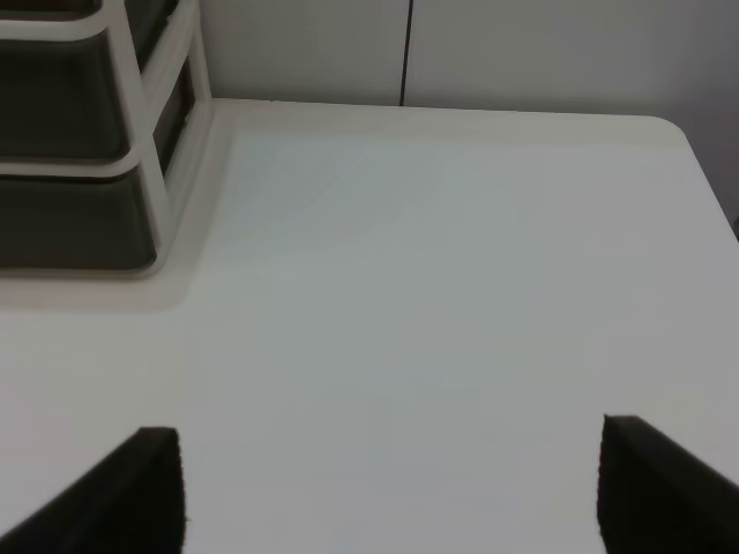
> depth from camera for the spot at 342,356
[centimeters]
I'd estimate 47.0 cm.
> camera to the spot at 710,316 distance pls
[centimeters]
That's 51.1 cm.
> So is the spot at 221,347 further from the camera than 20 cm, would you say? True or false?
true
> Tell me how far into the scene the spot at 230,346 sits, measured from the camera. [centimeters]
Approximately 47.1 cm.
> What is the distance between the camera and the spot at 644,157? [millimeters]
Around 644 mm.
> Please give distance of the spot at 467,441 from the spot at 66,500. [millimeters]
Roughly 359 mm.
